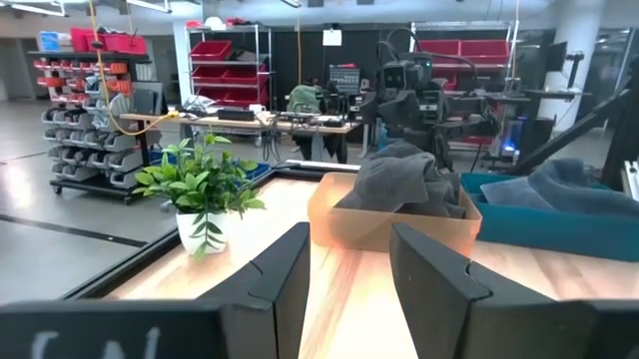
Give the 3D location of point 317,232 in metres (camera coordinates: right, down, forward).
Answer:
(-0.008, 0.078, 0.501)

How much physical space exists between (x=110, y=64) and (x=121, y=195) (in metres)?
1.123

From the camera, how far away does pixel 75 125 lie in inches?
107.65

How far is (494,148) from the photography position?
12.253 ft

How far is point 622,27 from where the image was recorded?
325.0cm

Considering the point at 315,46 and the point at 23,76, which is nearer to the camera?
the point at 315,46

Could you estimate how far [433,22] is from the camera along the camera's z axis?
4004 millimetres

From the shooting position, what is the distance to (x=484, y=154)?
380.5 centimetres

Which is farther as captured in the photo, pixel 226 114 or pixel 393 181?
pixel 226 114

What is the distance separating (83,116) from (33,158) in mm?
2196

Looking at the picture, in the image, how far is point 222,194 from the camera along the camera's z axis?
0.453 metres

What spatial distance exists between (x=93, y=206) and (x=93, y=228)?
48.7cm

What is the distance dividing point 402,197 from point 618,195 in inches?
12.53

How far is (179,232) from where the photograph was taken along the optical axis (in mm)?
492

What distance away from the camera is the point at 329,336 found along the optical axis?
12.82 inches

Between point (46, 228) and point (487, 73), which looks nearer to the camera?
point (46, 228)

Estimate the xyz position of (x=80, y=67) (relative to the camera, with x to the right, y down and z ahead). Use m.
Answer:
(-1.957, -0.934, 2.588)
